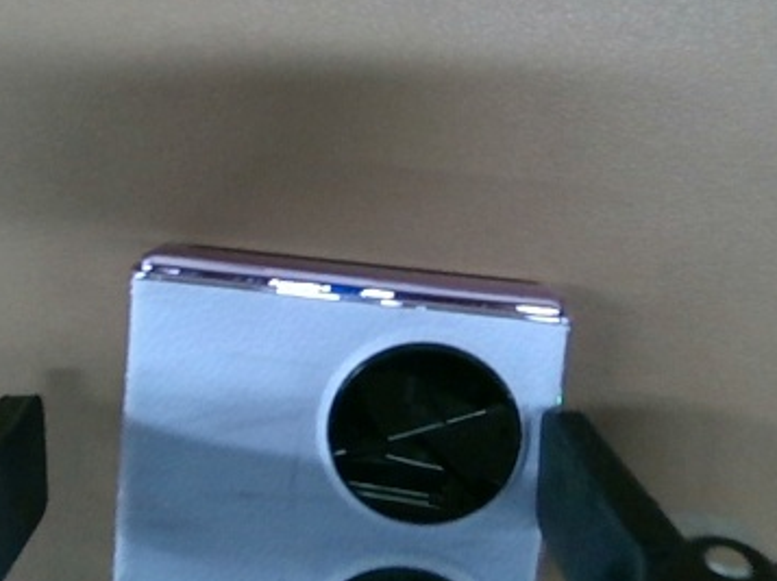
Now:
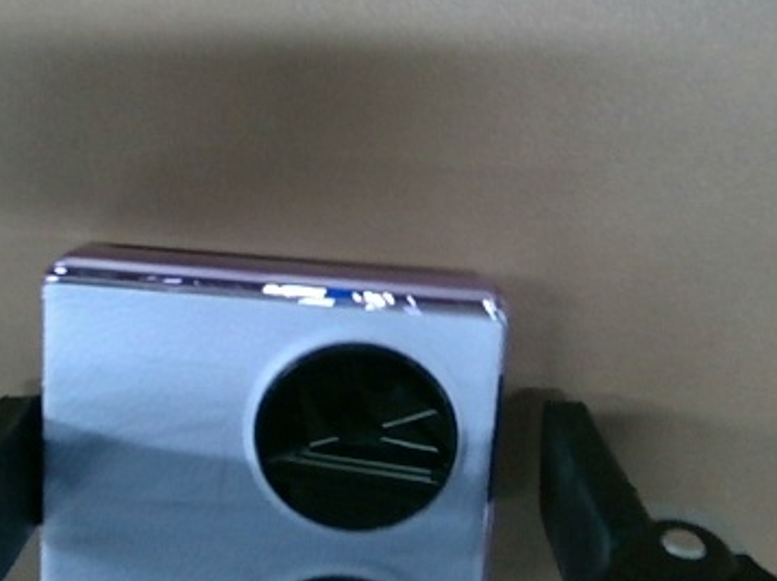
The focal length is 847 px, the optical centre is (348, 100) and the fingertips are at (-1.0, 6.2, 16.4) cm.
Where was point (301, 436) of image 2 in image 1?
[372, 432]
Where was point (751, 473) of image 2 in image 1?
out of view
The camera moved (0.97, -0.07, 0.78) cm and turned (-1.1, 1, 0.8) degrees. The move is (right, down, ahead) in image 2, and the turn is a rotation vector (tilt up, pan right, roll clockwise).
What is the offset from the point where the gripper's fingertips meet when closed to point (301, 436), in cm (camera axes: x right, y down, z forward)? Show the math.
Same point in image 1: (372, 432)
Lens distortion: small
With the camera's turn undone = (372, 432) rotated by (1.1, -1, -0.8) degrees = (362, 413)
Parallax in x = 362 - 301 = 61 px
Pixels from centre = 362 - 348 = 14 px
Depth = (focal length * move right - pixels from centre * move ahead) / parallax = (847 * 0.97 - 14 * 0.78) / 61 = (821.59 - 10.92) / 61 = 810.67 / 61 = 13.3 cm
Right of the camera = (x - centre x) * depth / focal length = (301 - 348) * 13.3 / 847 = -0.7 cm
Down from the camera = (y - centre y) * depth / focal length = (436 - 100) * 13.3 / 847 = 5.3 cm
Offset = (right, down, depth) - fingertips = (-0.7, 5.3, 13.3) - (-1.0, 6.2, 16.4) = (0.3, -0.9, -3.1) cm
If I closed now, would that point be between the fingertips? maybe
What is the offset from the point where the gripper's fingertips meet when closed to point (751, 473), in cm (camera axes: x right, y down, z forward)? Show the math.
Same point in image 1: out of view, so can't triangulate
Depth ~ 14.4 cm
Right of the camera = (x - centre x) * depth / focal length = (751 - 348) * 14.4 / 847 = 6.9 cm
Down from the camera = (y - centre y) * depth / focal length = (473 - 100) * 14.4 / 847 = 6.3 cm
Offset = (right, down, depth) - fingertips = (6.9, 6.3, 14.4) - (-1.0, 6.2, 16.4) = (7.9, 0.1, -2.0) cm
If I closed now, would that point be between the fingertips? no
